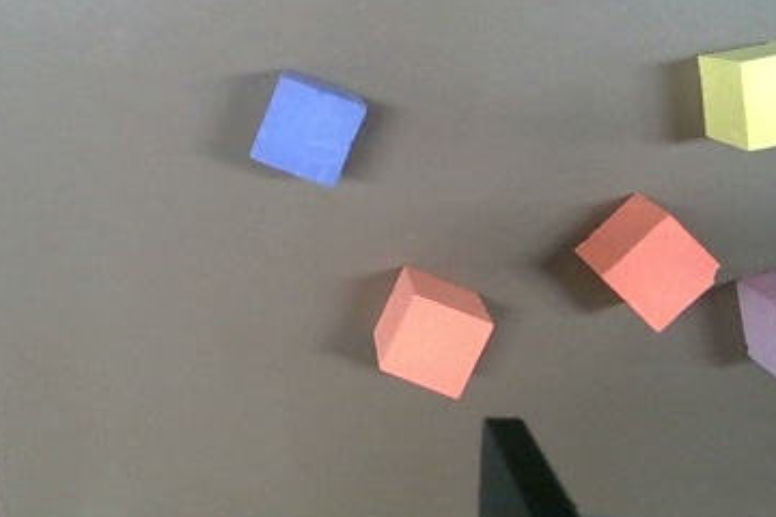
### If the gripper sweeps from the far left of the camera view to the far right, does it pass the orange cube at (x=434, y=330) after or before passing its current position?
after

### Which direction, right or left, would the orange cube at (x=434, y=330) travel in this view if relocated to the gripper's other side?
left

